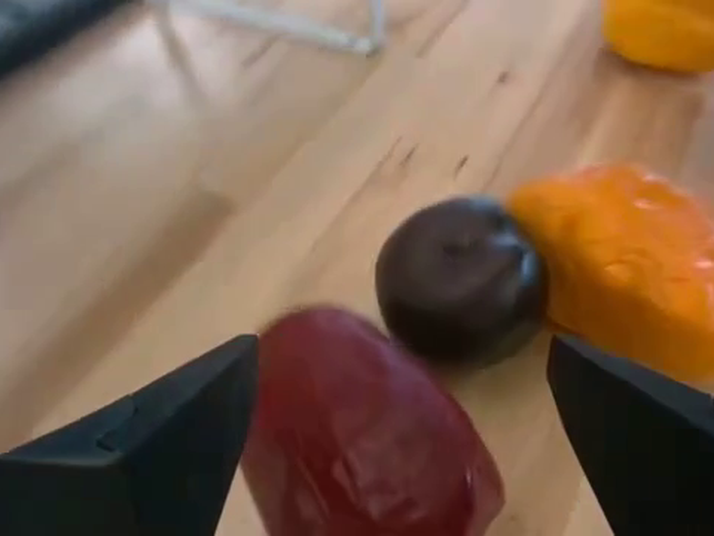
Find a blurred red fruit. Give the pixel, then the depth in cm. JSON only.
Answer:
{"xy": [365, 432], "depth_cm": 11.3}

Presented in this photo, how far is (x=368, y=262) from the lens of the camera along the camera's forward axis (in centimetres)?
21.1

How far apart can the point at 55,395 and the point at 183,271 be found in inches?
2.72

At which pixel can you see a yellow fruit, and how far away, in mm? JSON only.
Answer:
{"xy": [676, 30], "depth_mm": 245}

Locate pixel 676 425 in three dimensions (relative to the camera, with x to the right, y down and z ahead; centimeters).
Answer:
(4.6, 2.3, 6.8)

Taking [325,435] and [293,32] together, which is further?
[293,32]

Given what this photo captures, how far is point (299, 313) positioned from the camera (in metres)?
0.139

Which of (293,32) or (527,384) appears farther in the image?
(293,32)

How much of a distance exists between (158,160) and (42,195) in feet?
0.206

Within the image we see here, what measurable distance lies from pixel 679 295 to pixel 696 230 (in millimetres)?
27

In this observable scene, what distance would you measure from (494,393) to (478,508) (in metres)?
0.065

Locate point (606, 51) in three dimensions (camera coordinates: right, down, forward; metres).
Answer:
(0.149, -0.129, 0.283)

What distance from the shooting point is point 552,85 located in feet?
0.882

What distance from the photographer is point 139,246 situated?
231 millimetres

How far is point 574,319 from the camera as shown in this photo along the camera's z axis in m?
0.160

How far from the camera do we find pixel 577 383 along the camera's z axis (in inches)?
3.66

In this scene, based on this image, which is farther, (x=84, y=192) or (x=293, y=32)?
(x=293, y=32)

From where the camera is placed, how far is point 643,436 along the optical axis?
7.5 cm

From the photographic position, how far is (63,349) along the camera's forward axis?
20.1cm
